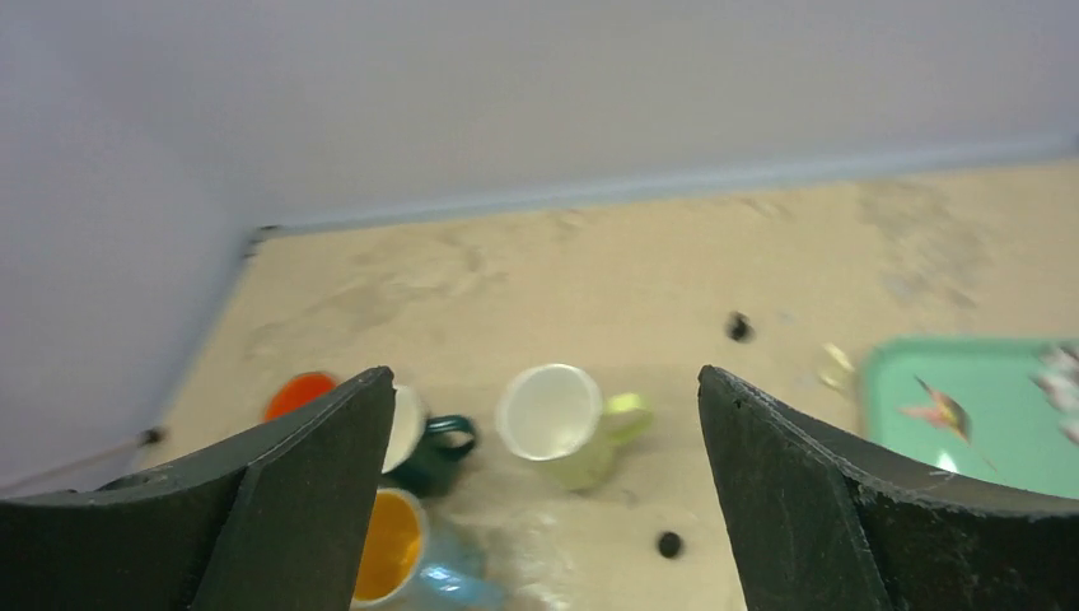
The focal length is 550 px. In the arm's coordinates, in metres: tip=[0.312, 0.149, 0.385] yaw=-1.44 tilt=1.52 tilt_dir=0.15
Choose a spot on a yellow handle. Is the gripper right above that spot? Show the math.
Yellow handle: pixel (624, 404)
Spot straight below the gripper: below the image
Offset right in the image ≈ -0.020 m
Offset up in the image ≈ 0.150 m
Image right, in the arm's axes = (cos(yaw), sin(yaw)) = (cos(-1.44), sin(-1.44)) = (0.130, -0.991)
Image up, in the arm's axes = (-sin(yaw), cos(yaw)) = (0.991, 0.130)
Move = offset right · image right + offset up · image up = -0.020 · (0.130, -0.991) + 0.150 · (0.991, 0.130) = (0.146, 0.039) m
Target = tip + move = (0.312, 0.149) + (0.146, 0.039) = (0.458, 0.188) m
Distance to move = √(0.146² + 0.039²) = 0.151 m
Lined up (within 0.02 m)? 0.151 ≥ 0.02, so no
